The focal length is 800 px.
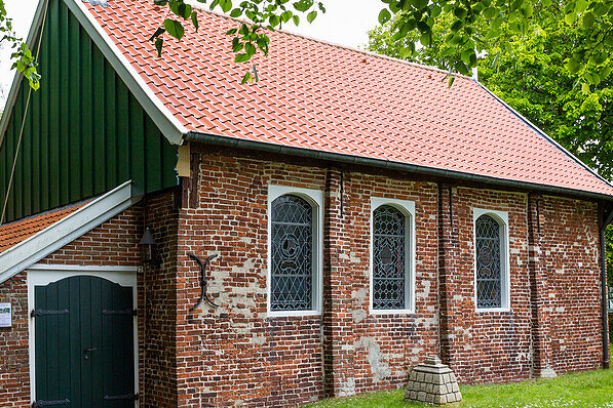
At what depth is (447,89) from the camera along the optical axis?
19690 millimetres

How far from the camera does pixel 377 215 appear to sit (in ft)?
46.5

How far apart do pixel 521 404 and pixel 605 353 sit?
767cm

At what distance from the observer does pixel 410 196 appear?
1450 centimetres

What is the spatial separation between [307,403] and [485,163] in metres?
6.31

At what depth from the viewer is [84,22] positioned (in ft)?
43.1

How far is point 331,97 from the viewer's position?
599 inches

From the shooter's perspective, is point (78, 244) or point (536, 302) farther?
point (536, 302)

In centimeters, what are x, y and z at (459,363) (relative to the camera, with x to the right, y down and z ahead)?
(276, 289, 1506)

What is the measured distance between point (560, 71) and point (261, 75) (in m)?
14.2

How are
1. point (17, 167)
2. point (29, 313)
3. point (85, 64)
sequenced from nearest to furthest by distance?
point (29, 313), point (85, 64), point (17, 167)

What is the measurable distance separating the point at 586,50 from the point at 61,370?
809cm

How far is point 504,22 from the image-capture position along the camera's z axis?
7.47 meters

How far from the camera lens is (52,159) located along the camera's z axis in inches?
560

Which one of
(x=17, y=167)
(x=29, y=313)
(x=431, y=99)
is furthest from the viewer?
(x=431, y=99)

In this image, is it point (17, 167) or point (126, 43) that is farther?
point (17, 167)

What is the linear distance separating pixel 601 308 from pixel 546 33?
7772 mm

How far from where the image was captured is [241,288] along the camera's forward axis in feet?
39.1

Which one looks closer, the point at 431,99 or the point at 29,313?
the point at 29,313

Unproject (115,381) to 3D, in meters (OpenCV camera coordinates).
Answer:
(-2.84, 2.64, 11.82)

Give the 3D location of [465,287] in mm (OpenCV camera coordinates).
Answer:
(2949, 1548, 15369)

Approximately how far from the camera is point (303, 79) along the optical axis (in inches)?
607

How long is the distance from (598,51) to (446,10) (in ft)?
4.49
